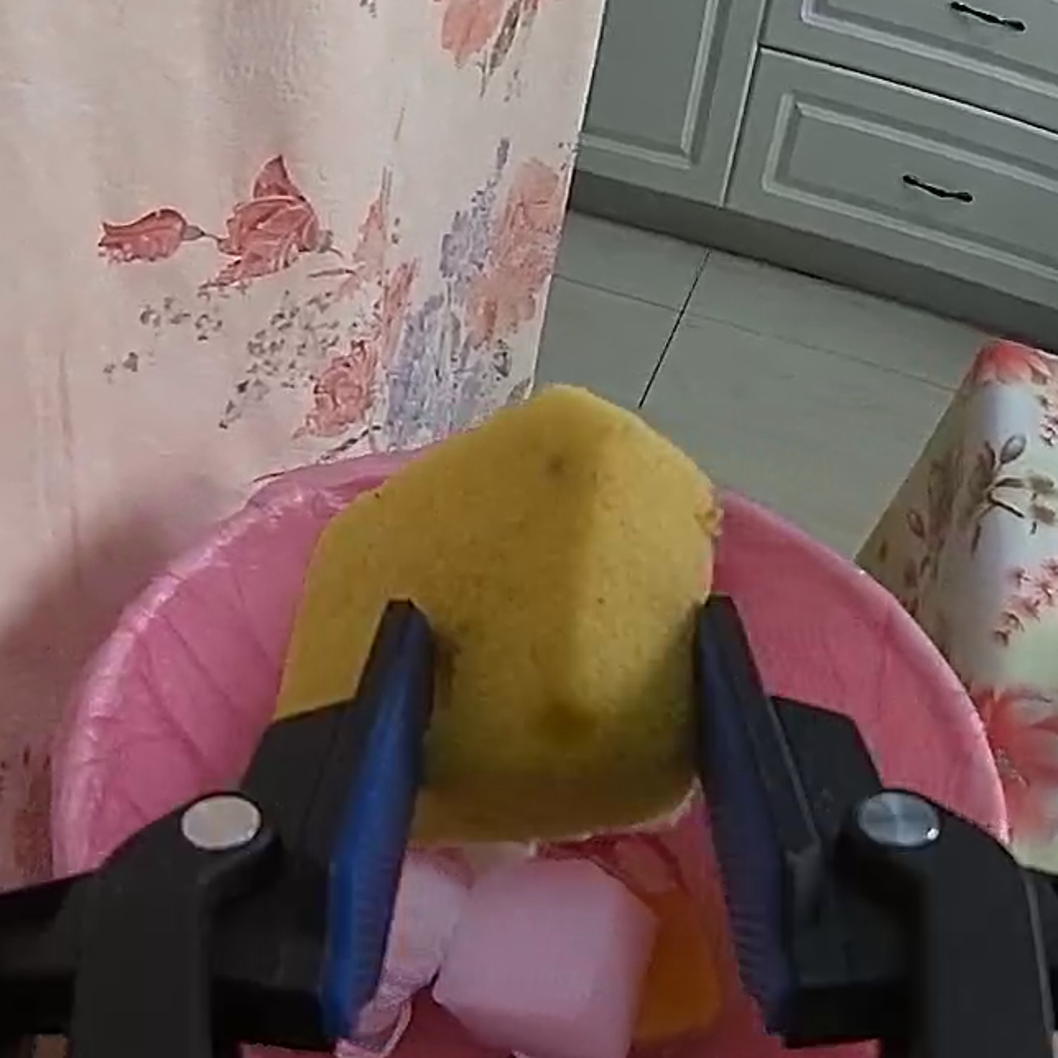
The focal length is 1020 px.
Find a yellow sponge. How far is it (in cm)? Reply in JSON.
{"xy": [552, 537], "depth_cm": 11.6}
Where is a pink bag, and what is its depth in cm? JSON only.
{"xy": [168, 663], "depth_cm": 25.7}
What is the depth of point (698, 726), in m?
0.108
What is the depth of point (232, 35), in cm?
27.5
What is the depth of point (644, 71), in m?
1.749
